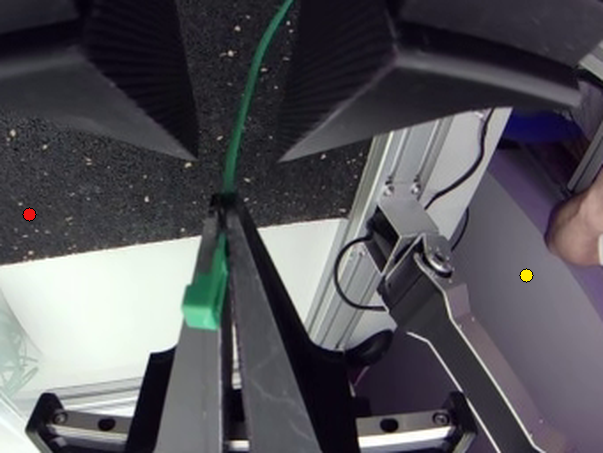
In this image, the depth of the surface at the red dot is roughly 31.6 cm.
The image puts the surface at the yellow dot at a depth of 131.9 cm.
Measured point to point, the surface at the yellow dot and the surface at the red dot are 149.5 cm apart.
